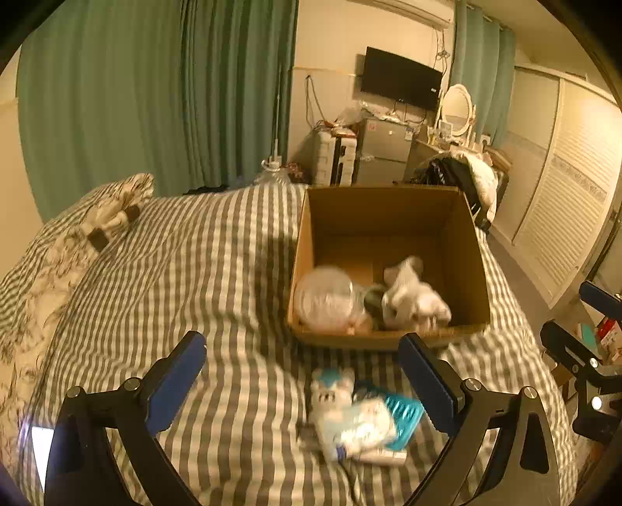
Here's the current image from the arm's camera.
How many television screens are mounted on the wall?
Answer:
Just one.
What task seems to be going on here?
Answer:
The robot or hand-held gripper seems to be moving small items into or out of an open container.
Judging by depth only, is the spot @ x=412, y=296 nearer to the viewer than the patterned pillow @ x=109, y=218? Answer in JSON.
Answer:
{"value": true}
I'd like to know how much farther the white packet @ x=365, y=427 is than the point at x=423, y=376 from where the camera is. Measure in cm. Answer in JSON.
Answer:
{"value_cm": 9.4}
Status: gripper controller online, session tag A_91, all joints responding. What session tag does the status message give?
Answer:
The session tag is A_91.
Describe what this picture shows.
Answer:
A bedroom seen from above a checked bed, with an open cardboard box and a few small items on it, dark gripper jaws in the foreground, and green curtains, a TV and a suitcase behind.
